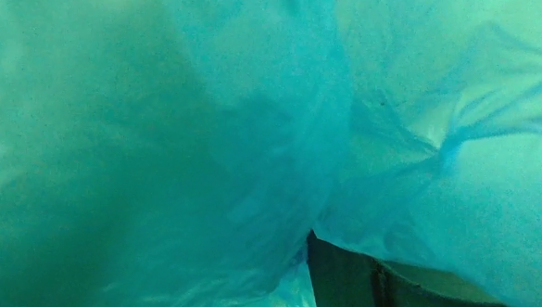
the point at [316, 258] z distance from camera: 13.2 cm
the point at [351, 284] range from camera: 9.9 cm
closer one (the point at [389, 275], the point at [324, 262]): the point at [389, 275]
depth at the point at [422, 293]: 6.9 cm
the point at [324, 262] ↔ the point at [422, 293] distance: 5.5 cm
d(the point at [316, 258], the point at [351, 284]): 3.4 cm
